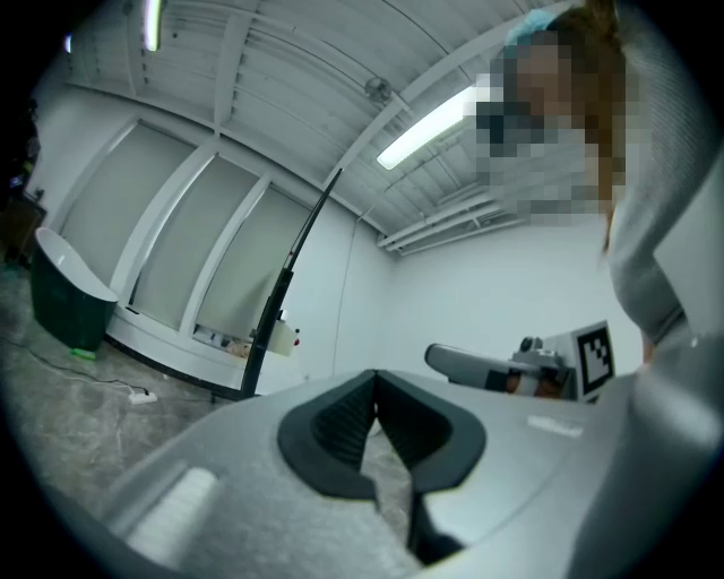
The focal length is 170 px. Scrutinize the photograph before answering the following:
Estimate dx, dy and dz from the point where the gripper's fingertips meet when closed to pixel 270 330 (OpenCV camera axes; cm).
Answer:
(-28.2, 6.8, 32.9)

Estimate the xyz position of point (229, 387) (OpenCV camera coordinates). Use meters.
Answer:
(-1.317, 0.945, 1.222)

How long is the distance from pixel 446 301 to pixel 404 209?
51.61 inches

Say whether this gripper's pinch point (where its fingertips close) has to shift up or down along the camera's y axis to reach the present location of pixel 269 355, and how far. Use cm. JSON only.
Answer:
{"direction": "down", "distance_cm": 62.0}

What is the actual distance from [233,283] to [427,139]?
2174 millimetres

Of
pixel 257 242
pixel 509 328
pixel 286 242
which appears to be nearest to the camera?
pixel 509 328

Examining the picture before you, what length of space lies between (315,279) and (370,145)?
1547 millimetres

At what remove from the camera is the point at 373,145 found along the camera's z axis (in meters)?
1.40

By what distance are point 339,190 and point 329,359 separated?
2082mm

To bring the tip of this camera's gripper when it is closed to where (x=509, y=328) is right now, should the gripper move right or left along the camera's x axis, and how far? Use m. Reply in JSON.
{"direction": "right", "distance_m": 1.166}

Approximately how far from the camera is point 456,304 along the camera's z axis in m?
1.65

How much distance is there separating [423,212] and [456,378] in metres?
2.33

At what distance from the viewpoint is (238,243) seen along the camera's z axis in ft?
5.06

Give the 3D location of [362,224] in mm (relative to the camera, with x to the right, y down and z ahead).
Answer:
(-75, -928, 2389)

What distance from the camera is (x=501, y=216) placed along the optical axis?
4.877 ft

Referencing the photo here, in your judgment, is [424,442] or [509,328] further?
[509,328]

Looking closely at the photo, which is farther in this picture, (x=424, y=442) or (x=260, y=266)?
(x=260, y=266)

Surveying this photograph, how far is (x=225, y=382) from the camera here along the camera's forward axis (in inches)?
47.84

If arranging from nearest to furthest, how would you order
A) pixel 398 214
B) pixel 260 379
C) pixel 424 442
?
pixel 424 442 < pixel 260 379 < pixel 398 214

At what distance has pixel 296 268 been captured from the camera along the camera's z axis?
1.78 m

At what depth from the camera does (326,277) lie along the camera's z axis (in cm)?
197.1

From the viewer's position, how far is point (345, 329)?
2032 millimetres

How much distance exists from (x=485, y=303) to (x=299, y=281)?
74.72 inches

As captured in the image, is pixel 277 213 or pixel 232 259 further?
pixel 277 213

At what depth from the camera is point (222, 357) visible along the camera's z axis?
126.6 centimetres

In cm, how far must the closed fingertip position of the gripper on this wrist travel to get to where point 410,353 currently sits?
190.6

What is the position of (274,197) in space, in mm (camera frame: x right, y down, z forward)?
(-1158, -1131, 1819)
